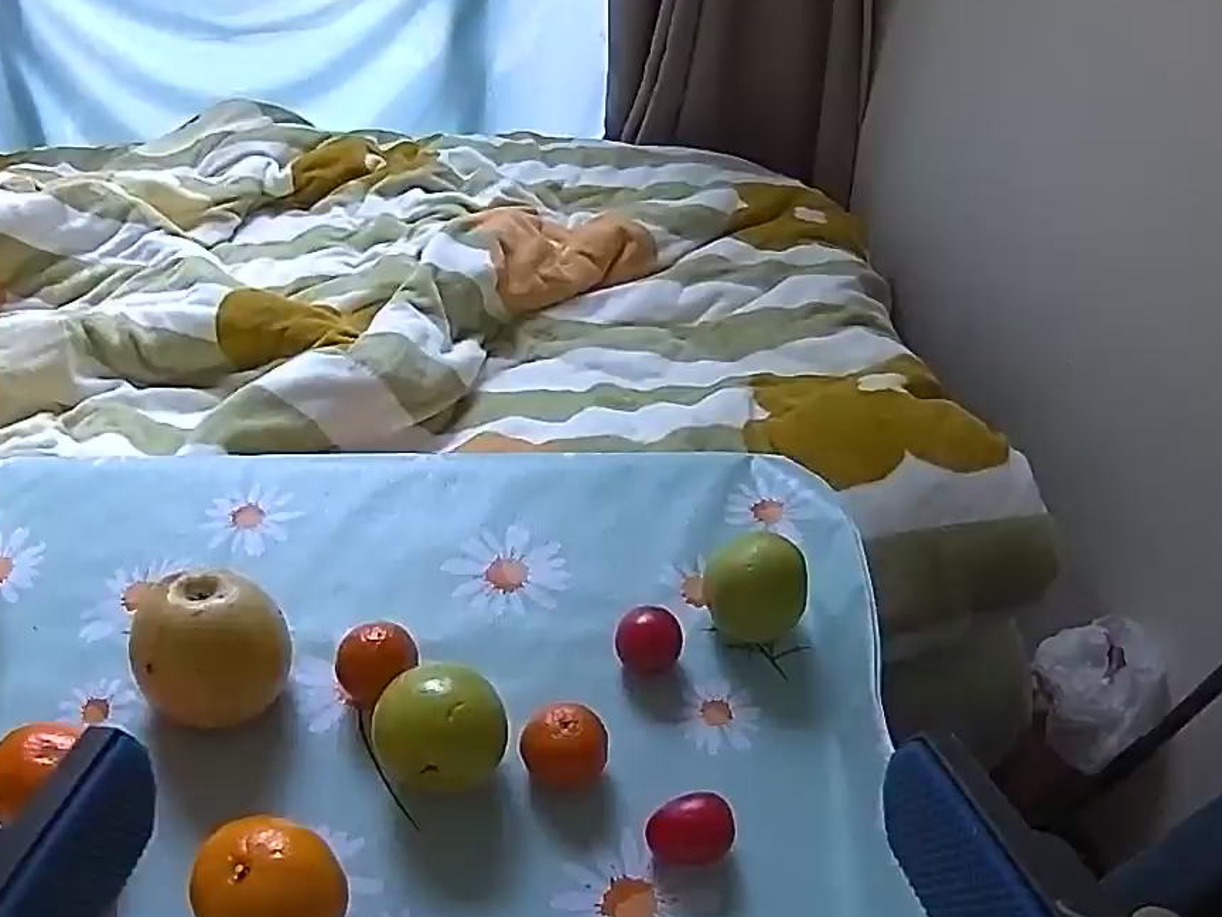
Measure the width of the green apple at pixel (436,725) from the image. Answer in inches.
2.1 inches
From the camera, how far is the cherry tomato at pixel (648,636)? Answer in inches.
15.2 inches
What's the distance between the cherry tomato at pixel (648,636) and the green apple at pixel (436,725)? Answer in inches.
4.4 inches
